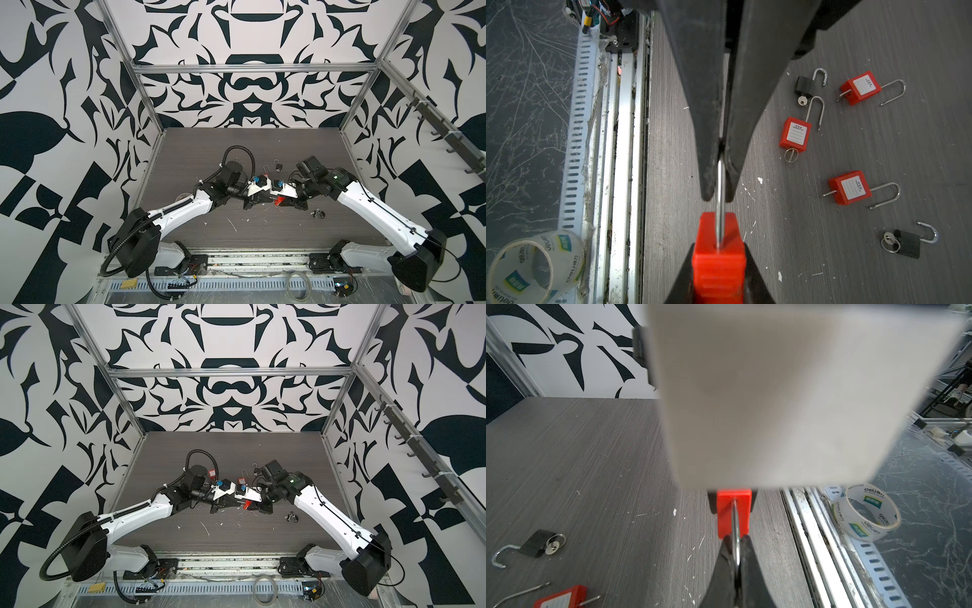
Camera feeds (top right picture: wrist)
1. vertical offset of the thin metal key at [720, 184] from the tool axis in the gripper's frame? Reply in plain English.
44 mm up in the tool frame.
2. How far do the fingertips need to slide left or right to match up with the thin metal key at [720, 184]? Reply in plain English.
For the thin metal key at [720, 184]: 2 mm right.
